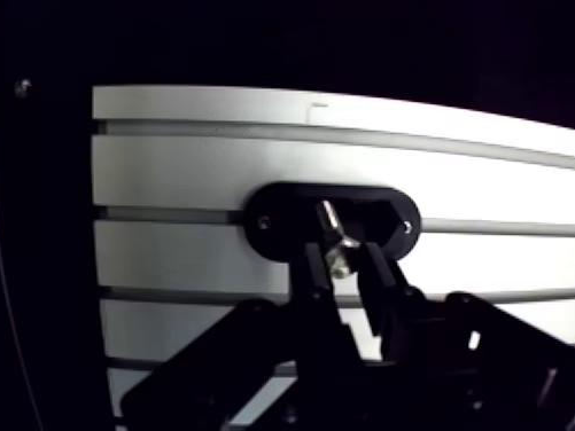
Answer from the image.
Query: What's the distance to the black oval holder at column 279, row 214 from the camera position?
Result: Around 243 millimeters.
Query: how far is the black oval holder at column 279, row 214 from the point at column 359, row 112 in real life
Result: Around 74 millimeters, point to point.
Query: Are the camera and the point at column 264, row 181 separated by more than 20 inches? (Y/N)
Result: N.
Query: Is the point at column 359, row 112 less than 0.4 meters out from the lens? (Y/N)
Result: Y.
